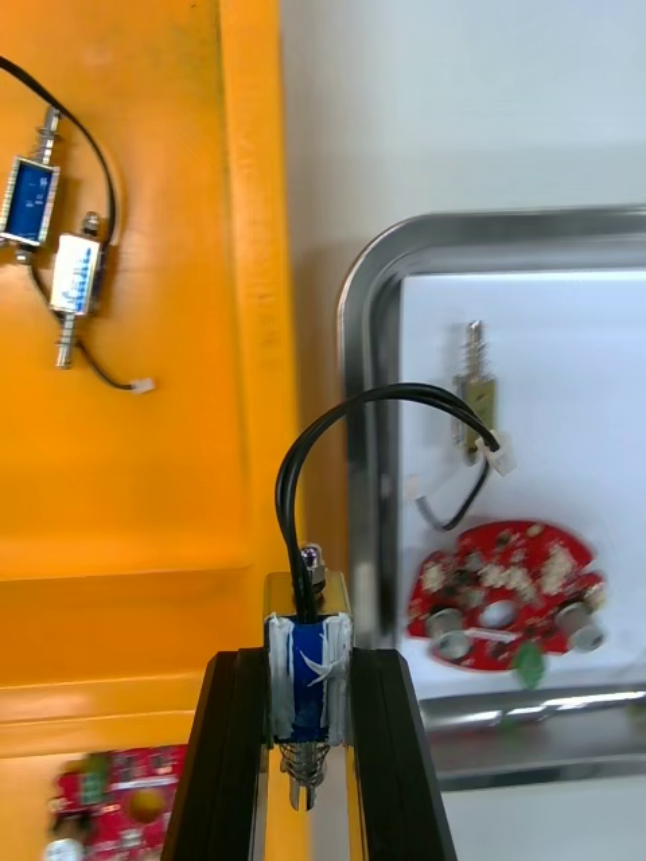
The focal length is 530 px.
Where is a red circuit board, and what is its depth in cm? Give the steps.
Position in the image: (537, 569)
Endpoints: (412, 595), (603, 595)
Span in pixels = 603 - 412 = 191 px
Actual span ≈ 9.1 cm
Depth = focal length * actual span / span in pixels = 530 * 9.1 / 191 = 25.3 cm
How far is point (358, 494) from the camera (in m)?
0.216
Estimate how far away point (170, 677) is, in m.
0.184
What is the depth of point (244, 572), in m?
0.240
